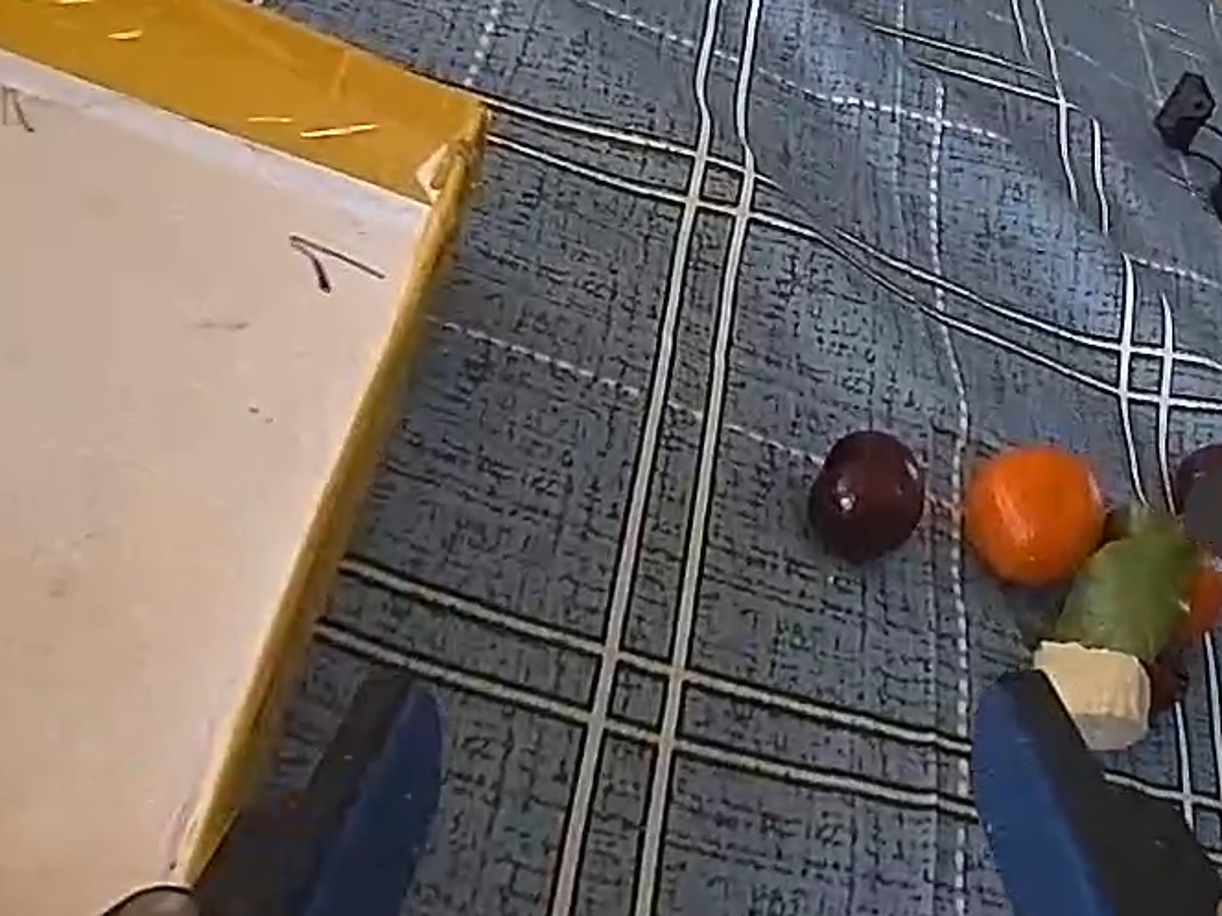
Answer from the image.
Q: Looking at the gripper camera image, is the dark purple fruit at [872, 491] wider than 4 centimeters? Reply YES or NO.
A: NO.
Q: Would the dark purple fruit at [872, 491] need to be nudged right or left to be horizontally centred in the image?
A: Left.
